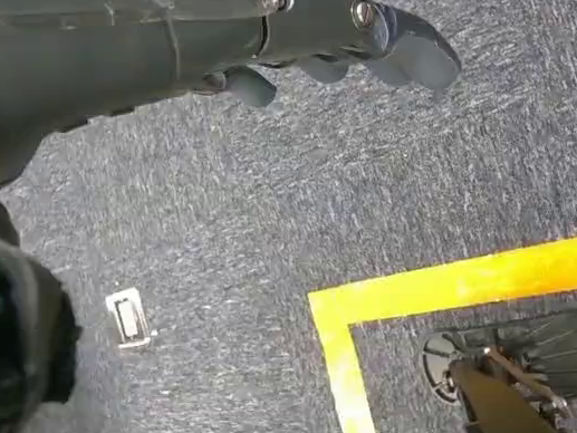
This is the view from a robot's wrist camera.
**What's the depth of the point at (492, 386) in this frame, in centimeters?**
around 31.7 centimeters

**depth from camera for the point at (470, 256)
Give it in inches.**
around 16.6 inches

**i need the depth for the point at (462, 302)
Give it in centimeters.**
around 43.0 centimeters

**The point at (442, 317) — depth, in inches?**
around 17.4 inches

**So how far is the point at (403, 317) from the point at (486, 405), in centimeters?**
around 17.5 centimeters

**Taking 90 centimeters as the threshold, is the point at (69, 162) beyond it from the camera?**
no

